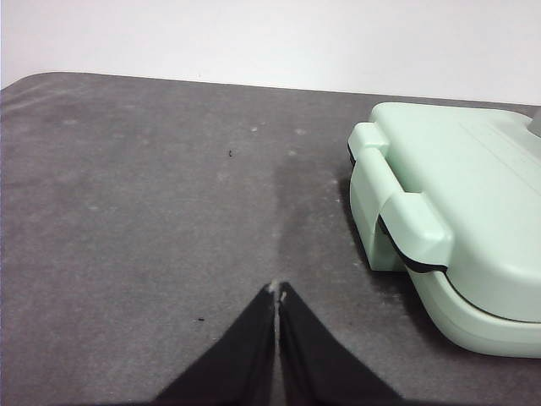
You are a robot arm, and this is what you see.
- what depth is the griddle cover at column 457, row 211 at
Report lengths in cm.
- Somewhere near 22.8 cm.
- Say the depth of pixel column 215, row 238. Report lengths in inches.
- Its depth is about 12.8 in.
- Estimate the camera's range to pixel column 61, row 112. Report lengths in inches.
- Close to 20.3 in.
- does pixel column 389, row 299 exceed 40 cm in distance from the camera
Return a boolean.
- False
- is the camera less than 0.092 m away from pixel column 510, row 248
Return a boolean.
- False
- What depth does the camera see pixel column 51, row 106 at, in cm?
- It's about 52.7 cm away.
